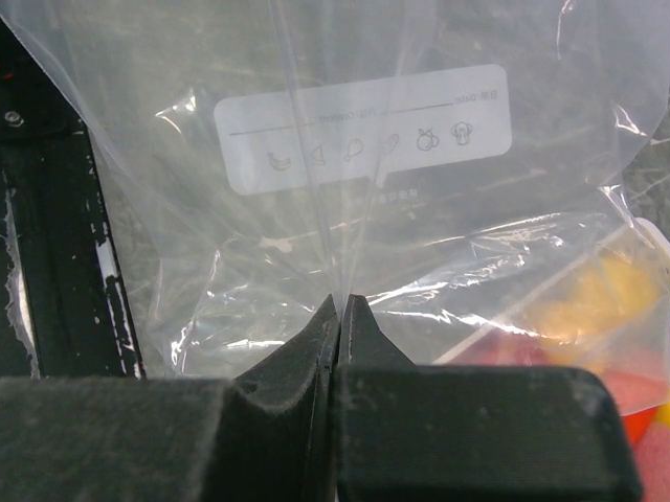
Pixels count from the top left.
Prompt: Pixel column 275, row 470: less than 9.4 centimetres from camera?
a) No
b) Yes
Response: b

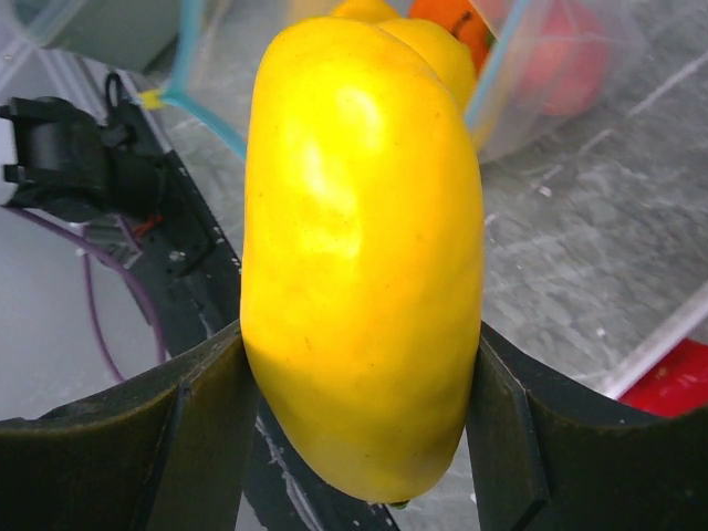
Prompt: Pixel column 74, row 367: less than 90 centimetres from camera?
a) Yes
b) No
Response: a

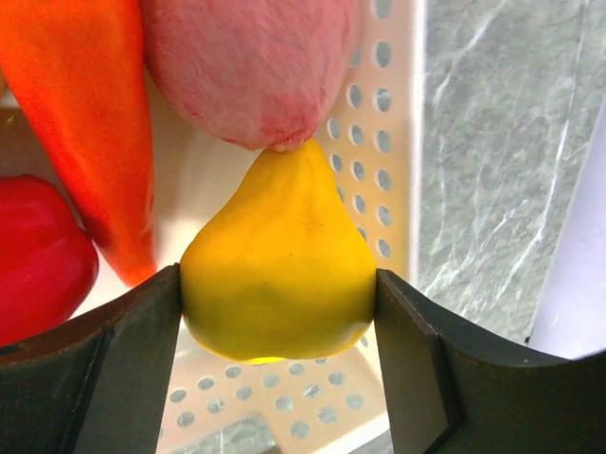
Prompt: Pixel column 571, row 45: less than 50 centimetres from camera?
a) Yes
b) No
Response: a

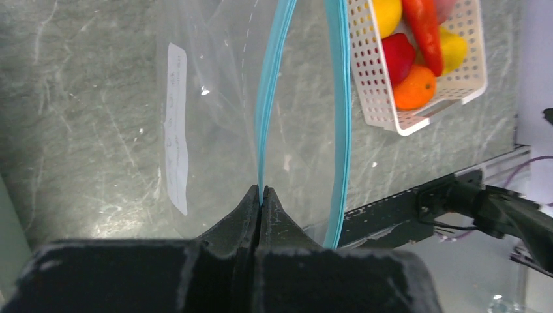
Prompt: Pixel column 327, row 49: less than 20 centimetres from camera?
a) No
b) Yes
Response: a

